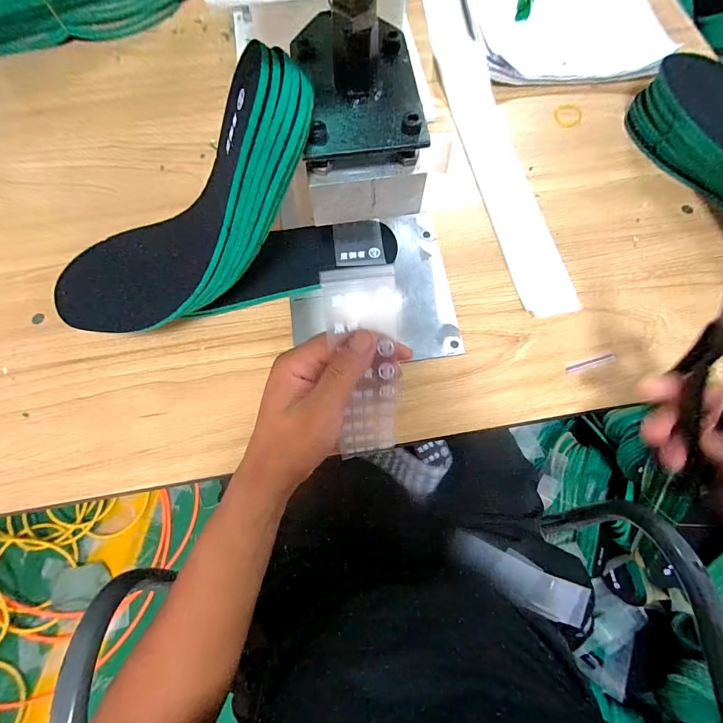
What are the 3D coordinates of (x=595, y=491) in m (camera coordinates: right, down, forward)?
(0.509, 0.282, 0.796)

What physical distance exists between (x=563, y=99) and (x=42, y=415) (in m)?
0.597

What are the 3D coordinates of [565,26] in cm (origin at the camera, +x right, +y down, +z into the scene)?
(24.3, -39.9, 43.6)

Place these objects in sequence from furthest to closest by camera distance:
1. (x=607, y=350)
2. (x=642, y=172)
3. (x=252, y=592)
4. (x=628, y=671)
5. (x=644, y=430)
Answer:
(x=628, y=671) → (x=642, y=172) → (x=607, y=350) → (x=252, y=592) → (x=644, y=430)

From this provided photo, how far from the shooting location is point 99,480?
0.928 feet

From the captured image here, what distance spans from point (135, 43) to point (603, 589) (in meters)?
1.330

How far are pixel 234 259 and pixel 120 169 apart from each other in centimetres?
23.8

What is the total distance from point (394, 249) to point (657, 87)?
31.3 centimetres

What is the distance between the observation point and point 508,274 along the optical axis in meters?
0.336

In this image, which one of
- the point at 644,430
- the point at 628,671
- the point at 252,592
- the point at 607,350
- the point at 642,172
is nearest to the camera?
the point at 644,430

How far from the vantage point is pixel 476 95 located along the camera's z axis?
0.400 metres

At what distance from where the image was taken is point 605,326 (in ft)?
1.059

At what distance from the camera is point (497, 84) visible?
399 mm

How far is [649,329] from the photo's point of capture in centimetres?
32.0

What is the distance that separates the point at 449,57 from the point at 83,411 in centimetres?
51.8

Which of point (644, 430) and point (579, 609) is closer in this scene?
point (644, 430)

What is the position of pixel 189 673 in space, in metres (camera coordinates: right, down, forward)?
(-0.111, 0.203, 0.238)

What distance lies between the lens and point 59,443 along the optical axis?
0.961 ft

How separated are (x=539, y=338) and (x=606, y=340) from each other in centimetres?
5.9

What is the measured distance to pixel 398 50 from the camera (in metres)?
0.241

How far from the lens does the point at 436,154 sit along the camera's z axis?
376mm

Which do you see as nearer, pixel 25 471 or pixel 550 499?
pixel 25 471
